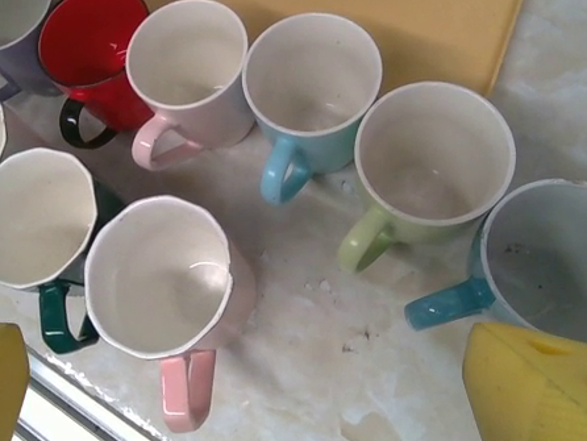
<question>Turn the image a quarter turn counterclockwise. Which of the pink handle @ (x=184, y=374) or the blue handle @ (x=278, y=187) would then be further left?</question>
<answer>the blue handle</answer>
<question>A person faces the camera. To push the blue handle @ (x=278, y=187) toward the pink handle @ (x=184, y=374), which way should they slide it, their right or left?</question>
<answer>right</answer>
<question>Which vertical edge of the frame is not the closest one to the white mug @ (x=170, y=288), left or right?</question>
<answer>right</answer>
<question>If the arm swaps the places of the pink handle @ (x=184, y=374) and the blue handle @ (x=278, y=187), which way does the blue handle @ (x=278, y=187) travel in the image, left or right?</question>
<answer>left</answer>
